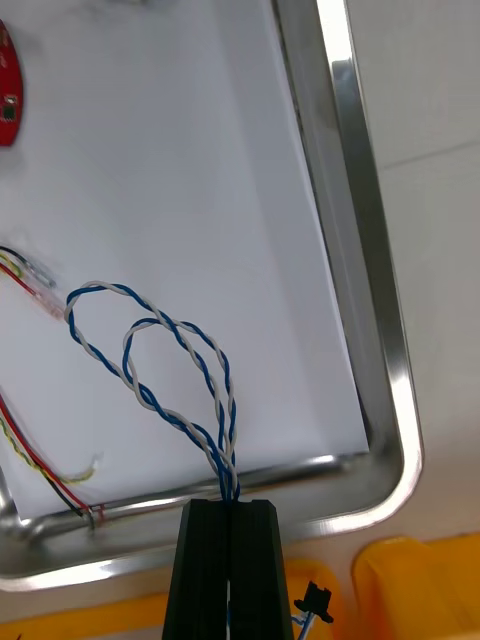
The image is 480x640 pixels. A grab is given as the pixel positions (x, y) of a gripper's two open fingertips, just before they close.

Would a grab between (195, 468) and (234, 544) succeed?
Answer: No

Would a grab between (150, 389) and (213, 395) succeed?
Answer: No

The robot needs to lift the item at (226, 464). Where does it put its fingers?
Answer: [[196, 455], [256, 460]]

